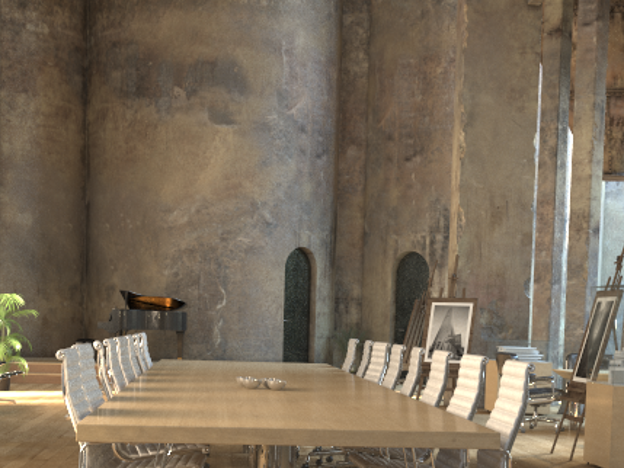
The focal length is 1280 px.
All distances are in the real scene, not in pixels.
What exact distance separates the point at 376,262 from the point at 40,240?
658cm

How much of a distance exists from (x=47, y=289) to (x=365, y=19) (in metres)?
8.44

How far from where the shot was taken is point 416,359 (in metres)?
8.07

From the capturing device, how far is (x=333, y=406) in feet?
20.1

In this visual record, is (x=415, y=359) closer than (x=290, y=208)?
Yes

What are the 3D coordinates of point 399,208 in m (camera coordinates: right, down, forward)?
(1.73, -0.48, 25.58)

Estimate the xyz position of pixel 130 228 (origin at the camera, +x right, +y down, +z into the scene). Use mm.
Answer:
(-3444, -58, 24778)

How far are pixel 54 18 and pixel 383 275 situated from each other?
313 inches

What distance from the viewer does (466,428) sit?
5.01 meters

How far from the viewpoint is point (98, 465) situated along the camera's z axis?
5451 millimetres

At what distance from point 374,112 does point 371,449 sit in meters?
19.7

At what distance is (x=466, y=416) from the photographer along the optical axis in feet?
20.3

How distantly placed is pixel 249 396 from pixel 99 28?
19913mm

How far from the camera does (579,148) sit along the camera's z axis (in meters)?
17.6

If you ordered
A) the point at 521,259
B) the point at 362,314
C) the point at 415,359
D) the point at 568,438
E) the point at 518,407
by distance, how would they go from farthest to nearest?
the point at 362,314 > the point at 521,259 > the point at 568,438 > the point at 415,359 > the point at 518,407

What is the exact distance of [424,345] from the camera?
16.6 metres

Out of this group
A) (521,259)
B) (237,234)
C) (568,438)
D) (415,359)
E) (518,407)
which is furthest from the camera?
(237,234)

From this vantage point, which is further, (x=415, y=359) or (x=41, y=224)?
(x=41, y=224)

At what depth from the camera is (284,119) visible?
2498 cm

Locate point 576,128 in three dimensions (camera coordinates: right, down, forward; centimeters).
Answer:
(361, -141, 1766)

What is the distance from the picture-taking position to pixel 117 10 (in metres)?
25.3

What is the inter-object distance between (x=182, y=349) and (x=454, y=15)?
8.30 metres

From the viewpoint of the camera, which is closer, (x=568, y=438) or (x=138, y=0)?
(x=568, y=438)
